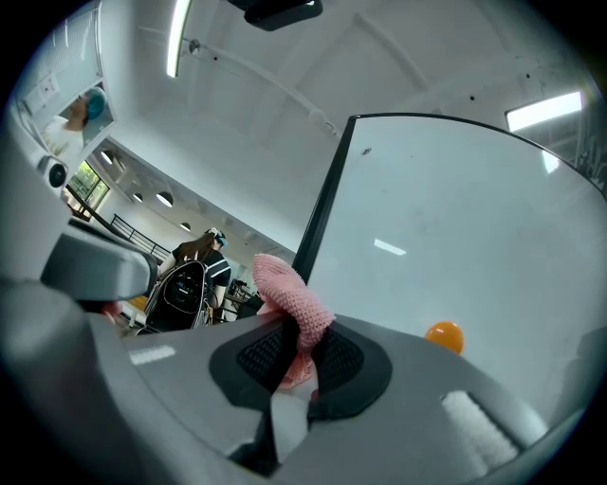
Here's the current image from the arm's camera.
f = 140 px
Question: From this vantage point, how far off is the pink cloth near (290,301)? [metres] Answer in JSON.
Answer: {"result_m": 0.087}

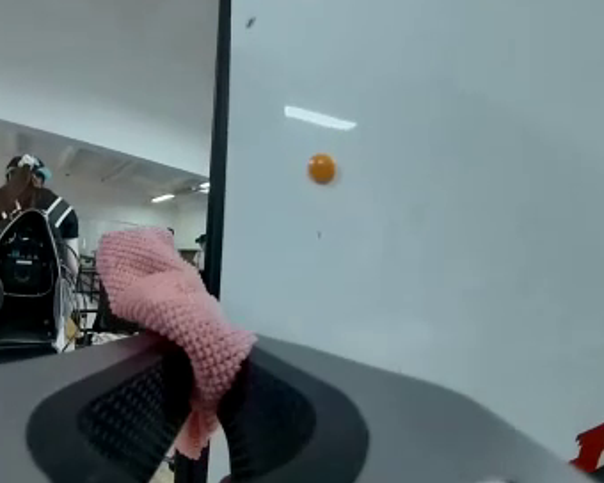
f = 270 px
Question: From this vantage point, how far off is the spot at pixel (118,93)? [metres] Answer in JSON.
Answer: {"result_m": 2.057}

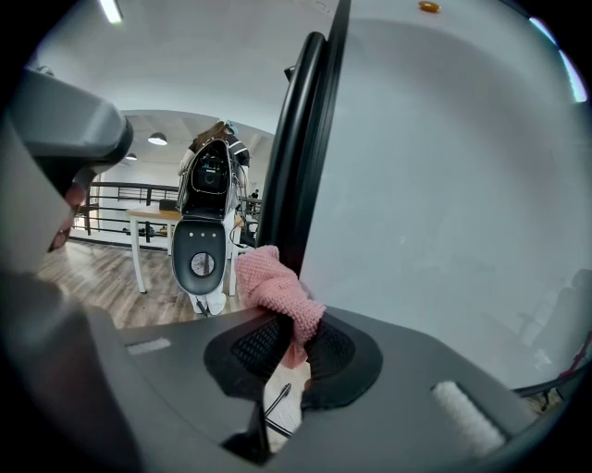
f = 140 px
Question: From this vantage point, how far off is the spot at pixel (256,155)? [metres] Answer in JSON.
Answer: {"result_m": 5.059}

